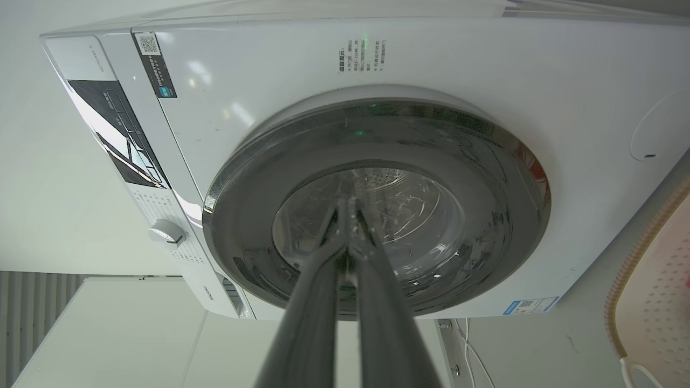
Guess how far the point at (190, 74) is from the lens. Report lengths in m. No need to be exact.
approximately 0.28 m
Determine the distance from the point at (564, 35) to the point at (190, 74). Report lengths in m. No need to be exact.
approximately 0.39 m
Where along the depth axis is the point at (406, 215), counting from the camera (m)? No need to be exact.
approximately 0.48 m
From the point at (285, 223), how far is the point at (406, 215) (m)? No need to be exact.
approximately 0.21 m
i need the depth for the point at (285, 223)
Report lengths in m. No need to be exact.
approximately 0.42 m
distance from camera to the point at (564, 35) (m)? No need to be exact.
approximately 0.26 m
